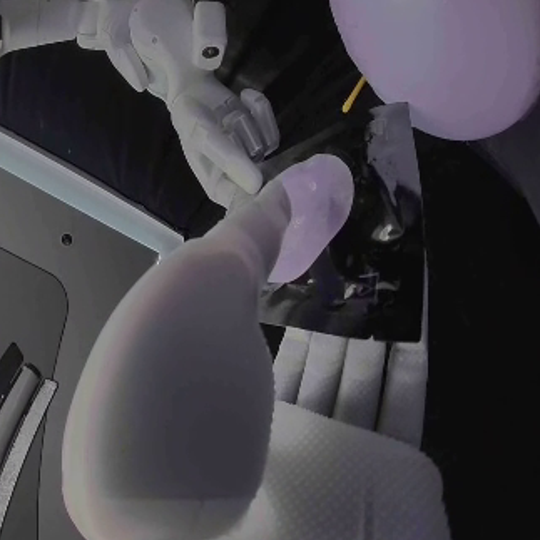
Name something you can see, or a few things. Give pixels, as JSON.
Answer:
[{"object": "balloon", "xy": [437, 10]}, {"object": "sheet", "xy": [361, 270]}]

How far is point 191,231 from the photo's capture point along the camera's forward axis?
1.642 m

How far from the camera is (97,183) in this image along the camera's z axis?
123.3cm

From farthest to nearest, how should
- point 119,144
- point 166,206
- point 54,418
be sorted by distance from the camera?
1. point 166,206
2. point 119,144
3. point 54,418

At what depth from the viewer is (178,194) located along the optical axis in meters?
1.417

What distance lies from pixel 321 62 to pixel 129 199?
1.383m

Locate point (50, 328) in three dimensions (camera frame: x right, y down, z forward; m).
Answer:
(-1.179, 0.229, 0.847)

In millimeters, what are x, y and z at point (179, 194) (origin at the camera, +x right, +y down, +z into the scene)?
(-594, -413, 1418)

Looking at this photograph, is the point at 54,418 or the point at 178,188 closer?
the point at 54,418

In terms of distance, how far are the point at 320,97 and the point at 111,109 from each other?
3.449ft

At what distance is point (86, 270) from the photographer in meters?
1.078

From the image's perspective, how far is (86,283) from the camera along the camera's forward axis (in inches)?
41.72

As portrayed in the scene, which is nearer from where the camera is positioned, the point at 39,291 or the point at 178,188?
the point at 39,291

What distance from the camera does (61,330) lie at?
2.912ft

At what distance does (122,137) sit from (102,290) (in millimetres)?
732

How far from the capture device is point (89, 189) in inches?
46.91

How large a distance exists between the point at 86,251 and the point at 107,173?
439mm

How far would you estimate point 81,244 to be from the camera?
3.565 ft
